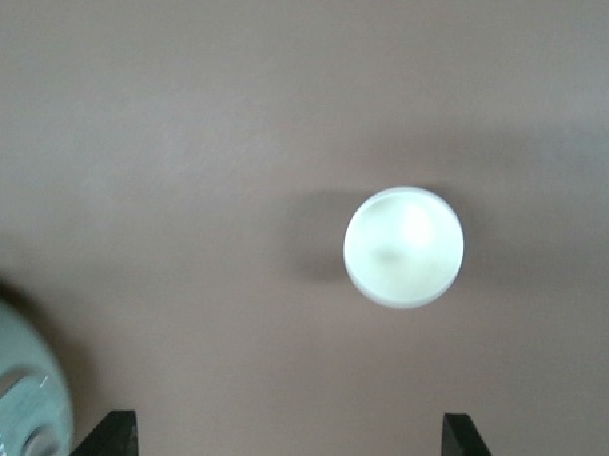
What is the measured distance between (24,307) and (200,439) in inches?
7.38

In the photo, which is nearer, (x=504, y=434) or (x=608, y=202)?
(x=608, y=202)

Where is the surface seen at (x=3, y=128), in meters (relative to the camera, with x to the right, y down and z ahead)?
(-0.239, -0.079, 0.420)

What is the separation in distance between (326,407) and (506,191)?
0.233 m

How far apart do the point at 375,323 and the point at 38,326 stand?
0.938ft

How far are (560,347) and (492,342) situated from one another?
0.057m

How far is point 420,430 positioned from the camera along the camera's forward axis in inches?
17.12

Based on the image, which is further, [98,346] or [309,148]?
[98,346]

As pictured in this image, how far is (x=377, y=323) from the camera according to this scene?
1.391ft

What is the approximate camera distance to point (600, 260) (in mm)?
406

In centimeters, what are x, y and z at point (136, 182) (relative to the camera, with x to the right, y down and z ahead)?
(-13.4, -3.7, 42.0)

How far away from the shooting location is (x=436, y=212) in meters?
0.335

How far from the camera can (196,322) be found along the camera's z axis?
433mm

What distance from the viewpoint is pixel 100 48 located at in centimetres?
40.7

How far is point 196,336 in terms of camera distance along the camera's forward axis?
43.5 cm

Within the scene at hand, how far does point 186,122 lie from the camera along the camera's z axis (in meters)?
0.411

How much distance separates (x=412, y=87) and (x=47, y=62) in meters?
0.283

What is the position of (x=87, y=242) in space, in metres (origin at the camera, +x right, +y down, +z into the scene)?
(-0.178, 0.012, 0.429)

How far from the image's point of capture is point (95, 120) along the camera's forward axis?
41.5cm

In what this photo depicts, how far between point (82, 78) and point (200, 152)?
108mm
